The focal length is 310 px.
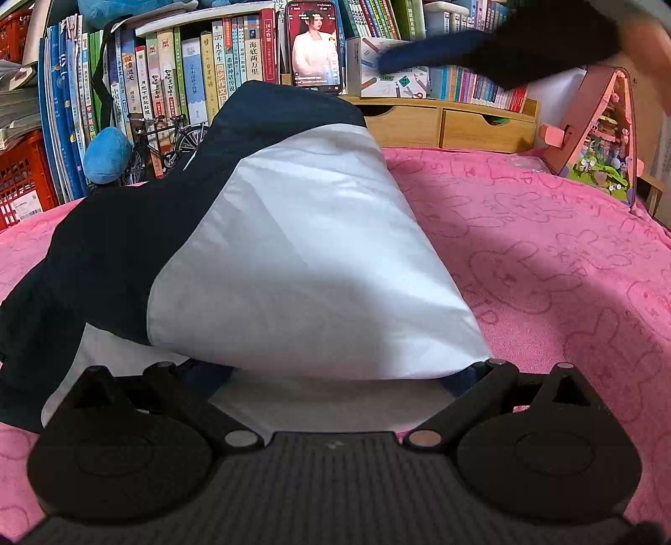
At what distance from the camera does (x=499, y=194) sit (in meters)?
0.335

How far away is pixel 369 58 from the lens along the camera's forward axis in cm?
36.0

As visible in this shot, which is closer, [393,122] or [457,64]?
[457,64]

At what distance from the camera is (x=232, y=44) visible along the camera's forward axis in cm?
33.5

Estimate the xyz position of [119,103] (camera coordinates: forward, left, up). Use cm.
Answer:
(31.3, 30.0, 23.4)

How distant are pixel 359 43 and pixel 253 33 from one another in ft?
0.489

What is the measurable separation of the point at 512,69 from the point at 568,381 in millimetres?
122

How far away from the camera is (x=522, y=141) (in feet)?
1.595

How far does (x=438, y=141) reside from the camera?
459mm

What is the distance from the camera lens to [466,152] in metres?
0.451

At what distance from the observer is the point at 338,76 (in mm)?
395

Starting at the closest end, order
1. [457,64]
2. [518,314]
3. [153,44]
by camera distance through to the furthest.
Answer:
[457,64] < [518,314] < [153,44]

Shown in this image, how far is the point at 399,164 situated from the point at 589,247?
0.256m

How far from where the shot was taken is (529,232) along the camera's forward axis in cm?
26.5

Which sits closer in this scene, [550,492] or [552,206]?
[550,492]

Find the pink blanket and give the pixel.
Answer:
[566, 273]

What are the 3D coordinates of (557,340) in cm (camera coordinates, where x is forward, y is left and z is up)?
(16.0, -14.3, -4.4)

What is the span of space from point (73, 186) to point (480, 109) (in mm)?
664

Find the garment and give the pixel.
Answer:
(310, 260)
